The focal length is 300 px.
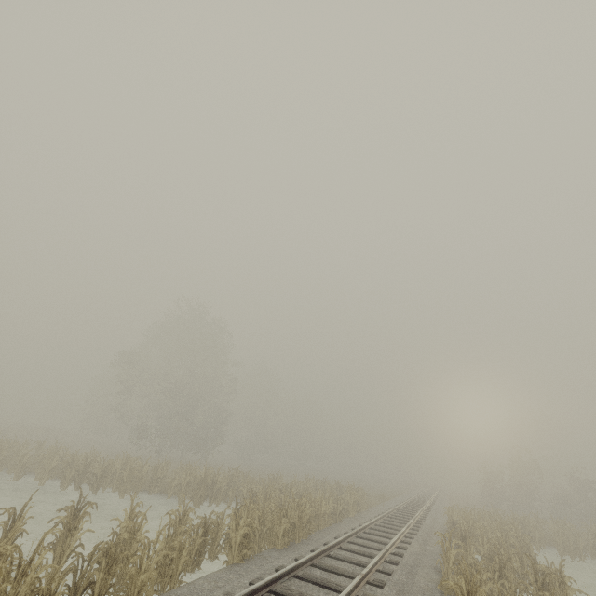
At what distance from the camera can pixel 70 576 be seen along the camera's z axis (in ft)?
26.3

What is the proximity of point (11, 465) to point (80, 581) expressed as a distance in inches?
707

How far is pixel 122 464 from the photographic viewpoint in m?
17.9

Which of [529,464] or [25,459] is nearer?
[25,459]

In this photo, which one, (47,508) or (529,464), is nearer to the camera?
(47,508)

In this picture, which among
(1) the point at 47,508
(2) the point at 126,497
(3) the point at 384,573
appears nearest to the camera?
(3) the point at 384,573

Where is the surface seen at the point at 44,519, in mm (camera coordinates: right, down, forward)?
(-9986, 8703, 11727)

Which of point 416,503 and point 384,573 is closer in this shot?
point 384,573

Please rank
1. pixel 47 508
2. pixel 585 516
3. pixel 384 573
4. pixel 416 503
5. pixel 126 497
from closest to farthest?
pixel 384 573 < pixel 47 508 < pixel 126 497 < pixel 416 503 < pixel 585 516

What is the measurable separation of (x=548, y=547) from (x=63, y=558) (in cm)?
2851

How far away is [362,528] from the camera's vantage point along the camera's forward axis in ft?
43.7

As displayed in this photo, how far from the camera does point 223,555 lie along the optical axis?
1098 cm

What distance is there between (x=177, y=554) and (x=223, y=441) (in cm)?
3415

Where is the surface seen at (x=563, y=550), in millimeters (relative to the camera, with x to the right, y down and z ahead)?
(15990, 15206, 17922)
